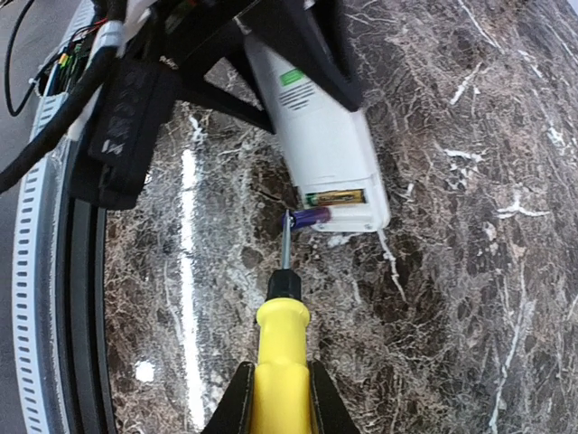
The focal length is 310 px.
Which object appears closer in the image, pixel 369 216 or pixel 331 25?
pixel 331 25

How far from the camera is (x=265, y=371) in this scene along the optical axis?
8.2cm

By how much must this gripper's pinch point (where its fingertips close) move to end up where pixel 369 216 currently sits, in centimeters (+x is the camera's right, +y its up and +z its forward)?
(5.0, 5.3, 7.7)

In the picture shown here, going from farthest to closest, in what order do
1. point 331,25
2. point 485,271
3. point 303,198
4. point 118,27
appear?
point 485,271
point 303,198
point 331,25
point 118,27

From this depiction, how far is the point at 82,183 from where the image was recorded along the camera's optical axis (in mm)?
79

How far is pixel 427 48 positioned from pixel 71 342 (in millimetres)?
449

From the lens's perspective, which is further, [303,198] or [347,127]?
[303,198]

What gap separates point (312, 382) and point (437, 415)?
19.6cm

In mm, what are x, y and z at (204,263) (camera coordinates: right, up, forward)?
(-58, -35, 229)

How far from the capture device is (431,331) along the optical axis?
0.684 feet

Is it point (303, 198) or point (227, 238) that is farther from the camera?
point (227, 238)

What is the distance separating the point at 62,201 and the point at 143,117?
23.2 centimetres

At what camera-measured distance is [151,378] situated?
0.211m

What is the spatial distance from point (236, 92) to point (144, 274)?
175 mm

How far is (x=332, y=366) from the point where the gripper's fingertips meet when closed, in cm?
13.3

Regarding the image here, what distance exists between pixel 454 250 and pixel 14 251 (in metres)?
0.416

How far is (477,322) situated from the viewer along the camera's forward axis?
207mm

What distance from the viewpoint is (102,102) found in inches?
3.05

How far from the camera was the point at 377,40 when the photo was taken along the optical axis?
0.884 ft

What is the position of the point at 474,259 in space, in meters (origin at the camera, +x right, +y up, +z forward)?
(0.159, -0.034, 0.218)

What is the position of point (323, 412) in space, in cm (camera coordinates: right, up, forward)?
(1.0, -4.7, 6.4)

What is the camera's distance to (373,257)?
8.82 inches

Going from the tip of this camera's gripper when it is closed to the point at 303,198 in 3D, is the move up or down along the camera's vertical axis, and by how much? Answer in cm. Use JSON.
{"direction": "up", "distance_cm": 6.4}

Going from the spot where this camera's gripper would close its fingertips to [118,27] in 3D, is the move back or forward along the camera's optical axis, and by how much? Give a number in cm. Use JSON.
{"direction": "back", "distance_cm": 2.3}

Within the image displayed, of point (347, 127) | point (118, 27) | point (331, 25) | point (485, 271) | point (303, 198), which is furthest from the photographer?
point (485, 271)

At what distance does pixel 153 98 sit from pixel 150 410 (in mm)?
237

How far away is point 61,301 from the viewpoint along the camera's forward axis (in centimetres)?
22.6
